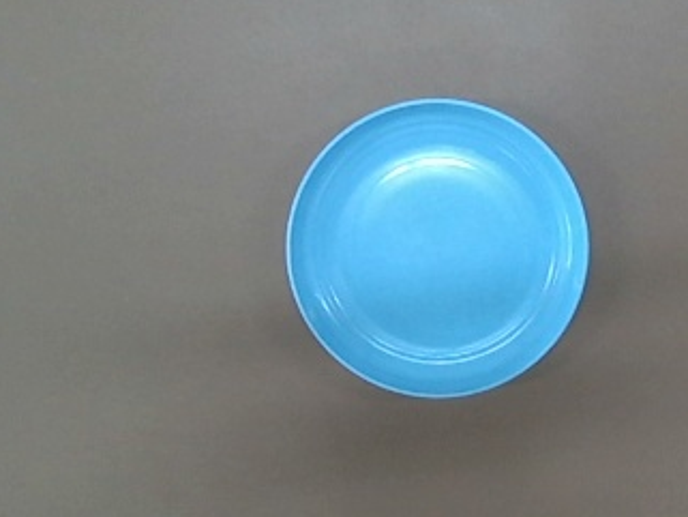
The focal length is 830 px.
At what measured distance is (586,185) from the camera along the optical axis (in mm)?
543

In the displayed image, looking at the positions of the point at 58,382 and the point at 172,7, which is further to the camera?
the point at 58,382

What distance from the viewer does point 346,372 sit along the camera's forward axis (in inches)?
22.96

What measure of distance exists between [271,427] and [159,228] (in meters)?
0.157

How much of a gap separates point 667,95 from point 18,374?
0.484 m

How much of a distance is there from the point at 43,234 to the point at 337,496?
27.0cm

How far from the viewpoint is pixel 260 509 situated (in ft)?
1.990

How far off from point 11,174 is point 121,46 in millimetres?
114

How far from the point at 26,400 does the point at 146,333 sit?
99mm

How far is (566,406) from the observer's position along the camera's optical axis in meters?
0.568

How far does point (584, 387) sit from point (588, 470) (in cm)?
6.2

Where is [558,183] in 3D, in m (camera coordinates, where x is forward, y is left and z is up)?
(0.525, -0.139, 0.049)

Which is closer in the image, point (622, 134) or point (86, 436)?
point (622, 134)

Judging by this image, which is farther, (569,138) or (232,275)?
(232,275)

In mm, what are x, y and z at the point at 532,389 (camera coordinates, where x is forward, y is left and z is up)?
(569, -132, -91)

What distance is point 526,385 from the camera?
0.570 metres

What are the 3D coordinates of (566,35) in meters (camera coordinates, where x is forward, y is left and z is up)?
(0.530, -0.146, 0.147)

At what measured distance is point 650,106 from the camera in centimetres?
53.0

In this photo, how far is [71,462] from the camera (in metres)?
0.617

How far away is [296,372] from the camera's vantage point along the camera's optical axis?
587 millimetres

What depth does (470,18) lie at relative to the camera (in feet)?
1.758
